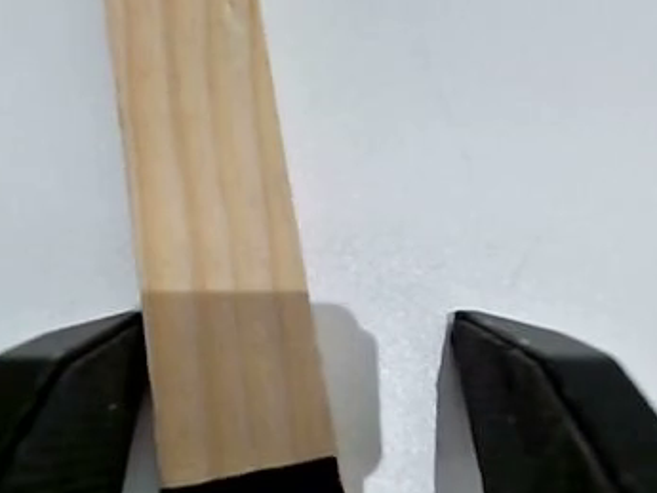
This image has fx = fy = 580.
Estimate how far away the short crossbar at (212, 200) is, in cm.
9.6
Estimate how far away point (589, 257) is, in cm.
10.9
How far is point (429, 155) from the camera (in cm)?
11.3
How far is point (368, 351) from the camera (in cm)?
10.4
